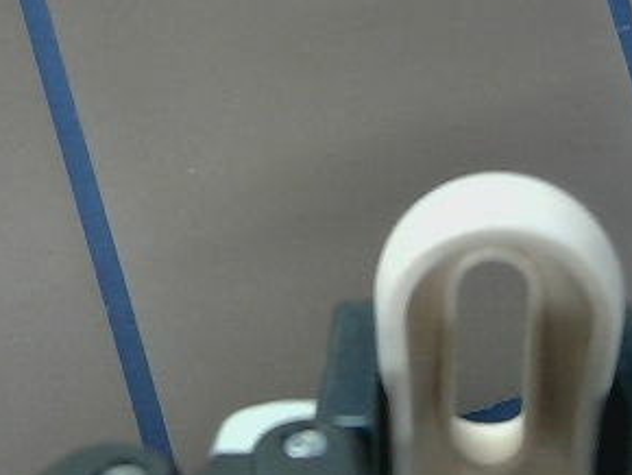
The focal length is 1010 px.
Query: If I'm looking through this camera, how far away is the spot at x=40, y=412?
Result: About 37.9 cm from the camera.
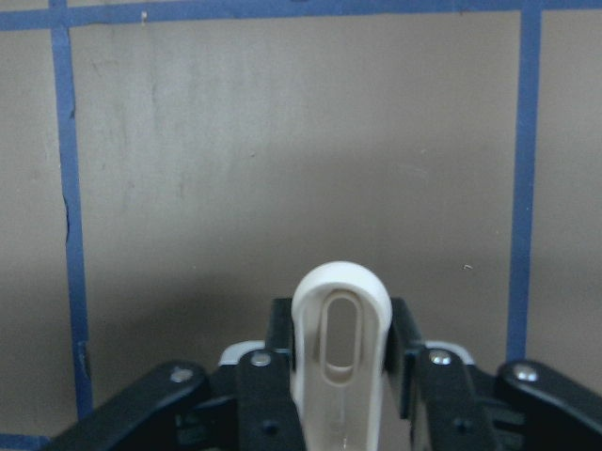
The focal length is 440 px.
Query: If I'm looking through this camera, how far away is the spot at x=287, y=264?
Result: About 22.6 cm from the camera.
